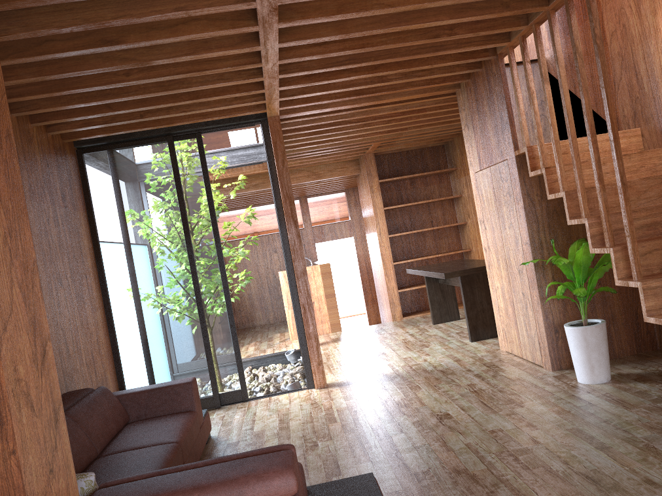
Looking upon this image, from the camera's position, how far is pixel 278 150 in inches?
190

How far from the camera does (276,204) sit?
4863mm

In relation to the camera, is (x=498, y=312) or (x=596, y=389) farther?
(x=498, y=312)

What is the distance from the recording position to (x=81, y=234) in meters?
4.47

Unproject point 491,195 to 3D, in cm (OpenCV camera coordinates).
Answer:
(130, -43, 467)

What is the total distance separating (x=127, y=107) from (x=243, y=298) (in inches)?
256

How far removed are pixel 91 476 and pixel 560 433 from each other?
2.26 metres

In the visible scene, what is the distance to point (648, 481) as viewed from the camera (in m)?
2.31

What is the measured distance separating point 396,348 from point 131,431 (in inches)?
126

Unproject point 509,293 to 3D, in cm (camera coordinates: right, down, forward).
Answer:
(144, 36, 464)

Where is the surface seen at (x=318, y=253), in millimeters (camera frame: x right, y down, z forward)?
(-273, 113, 12489)

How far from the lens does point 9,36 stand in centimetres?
254

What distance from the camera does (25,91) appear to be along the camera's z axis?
3.33 m

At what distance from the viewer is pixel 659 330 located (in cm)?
414

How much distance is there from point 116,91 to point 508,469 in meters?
3.10

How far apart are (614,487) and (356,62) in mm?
2796

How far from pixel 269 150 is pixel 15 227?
11.5ft

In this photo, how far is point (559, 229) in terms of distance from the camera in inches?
162

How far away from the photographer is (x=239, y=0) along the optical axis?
260cm

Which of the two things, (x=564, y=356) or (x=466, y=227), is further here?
(x=466, y=227)

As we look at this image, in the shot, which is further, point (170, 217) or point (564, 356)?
point (170, 217)

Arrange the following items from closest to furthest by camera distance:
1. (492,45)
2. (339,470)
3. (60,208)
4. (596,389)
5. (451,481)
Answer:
(451,481)
(339,470)
(596,389)
(492,45)
(60,208)

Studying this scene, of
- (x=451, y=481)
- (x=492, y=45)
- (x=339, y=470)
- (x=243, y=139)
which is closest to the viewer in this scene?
(x=451, y=481)
